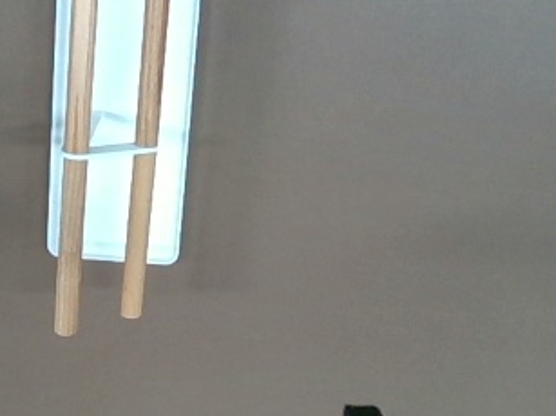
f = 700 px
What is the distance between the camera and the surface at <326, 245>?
Around 590 mm
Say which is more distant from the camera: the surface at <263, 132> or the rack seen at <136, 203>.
The surface at <263, 132>
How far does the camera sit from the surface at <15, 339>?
Around 577 mm
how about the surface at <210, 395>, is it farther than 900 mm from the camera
No
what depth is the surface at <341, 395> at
Around 638 mm
